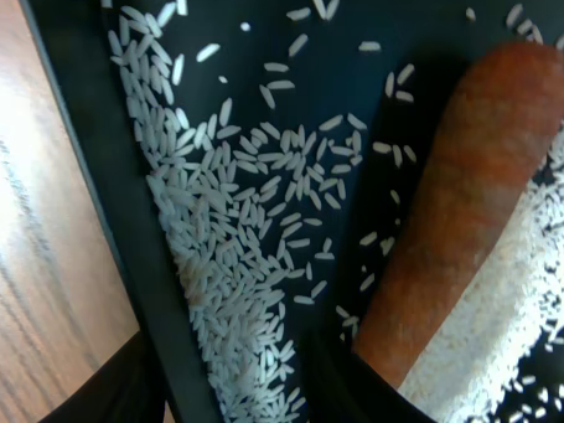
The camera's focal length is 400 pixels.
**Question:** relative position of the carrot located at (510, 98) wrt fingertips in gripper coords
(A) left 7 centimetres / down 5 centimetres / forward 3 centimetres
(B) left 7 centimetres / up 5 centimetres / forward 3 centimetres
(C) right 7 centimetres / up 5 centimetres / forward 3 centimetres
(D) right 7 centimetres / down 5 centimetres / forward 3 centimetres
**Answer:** C

